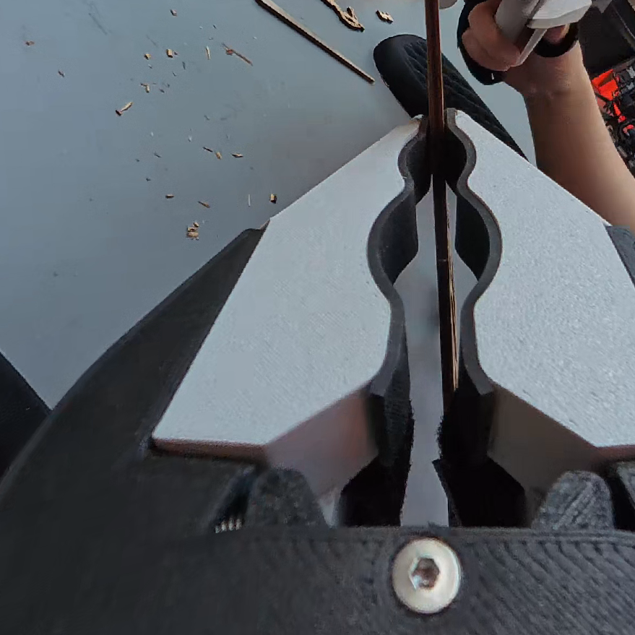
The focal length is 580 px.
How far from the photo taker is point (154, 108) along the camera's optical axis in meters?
0.230

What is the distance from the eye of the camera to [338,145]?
0.309 metres

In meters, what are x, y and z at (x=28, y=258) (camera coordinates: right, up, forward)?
(-0.074, 0.019, 0.174)

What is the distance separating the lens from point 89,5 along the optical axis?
230 millimetres

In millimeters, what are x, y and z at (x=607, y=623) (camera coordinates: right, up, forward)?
(24, -24, 51)

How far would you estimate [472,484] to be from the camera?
24.5cm

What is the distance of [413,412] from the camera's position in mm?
245

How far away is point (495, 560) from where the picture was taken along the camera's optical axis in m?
0.056

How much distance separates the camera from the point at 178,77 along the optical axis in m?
0.247

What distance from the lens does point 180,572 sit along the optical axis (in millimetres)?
61

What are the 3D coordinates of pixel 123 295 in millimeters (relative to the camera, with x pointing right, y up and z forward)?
(-53, 10, 187)

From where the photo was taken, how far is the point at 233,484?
70mm
